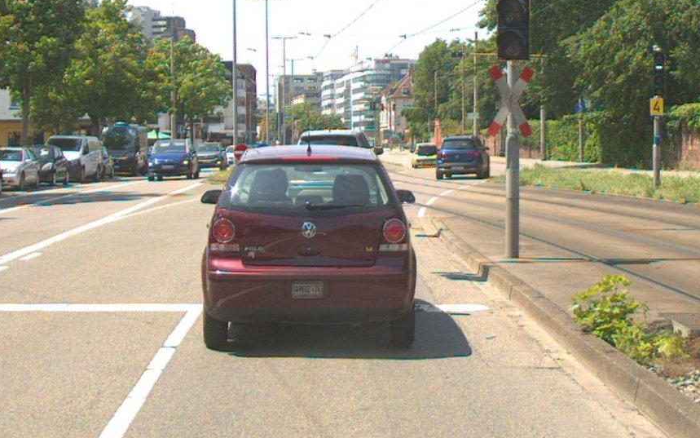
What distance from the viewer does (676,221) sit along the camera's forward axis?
2294cm

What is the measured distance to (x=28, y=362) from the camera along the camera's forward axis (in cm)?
925

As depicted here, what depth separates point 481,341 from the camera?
10.4 m

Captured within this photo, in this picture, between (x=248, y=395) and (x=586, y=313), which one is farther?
(x=586, y=313)

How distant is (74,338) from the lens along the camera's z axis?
1047 centimetres

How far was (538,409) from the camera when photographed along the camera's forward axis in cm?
780

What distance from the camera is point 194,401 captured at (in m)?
7.92

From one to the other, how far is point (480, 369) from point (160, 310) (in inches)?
159

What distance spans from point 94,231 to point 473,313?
40.1 ft

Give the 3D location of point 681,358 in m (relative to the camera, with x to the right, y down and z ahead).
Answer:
(2.25, 0.90, 9.02)

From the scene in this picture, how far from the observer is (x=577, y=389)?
8374 millimetres

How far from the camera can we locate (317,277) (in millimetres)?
9109

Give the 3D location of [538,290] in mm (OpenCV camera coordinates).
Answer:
(1761, 634, 12353)

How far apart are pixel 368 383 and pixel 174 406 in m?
1.35

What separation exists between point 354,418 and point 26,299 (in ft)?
20.7

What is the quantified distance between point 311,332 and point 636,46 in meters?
46.6

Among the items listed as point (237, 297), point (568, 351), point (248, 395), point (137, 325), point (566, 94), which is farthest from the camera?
point (566, 94)

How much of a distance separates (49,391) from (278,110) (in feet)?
151

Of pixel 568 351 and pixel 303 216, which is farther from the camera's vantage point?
pixel 568 351

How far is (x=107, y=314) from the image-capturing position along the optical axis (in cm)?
1191

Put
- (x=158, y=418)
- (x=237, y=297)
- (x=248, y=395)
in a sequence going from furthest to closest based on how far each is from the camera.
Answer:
1. (x=237, y=297)
2. (x=248, y=395)
3. (x=158, y=418)

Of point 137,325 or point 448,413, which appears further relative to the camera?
point 137,325

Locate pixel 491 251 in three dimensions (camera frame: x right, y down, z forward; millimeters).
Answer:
(1792, 390, 16655)
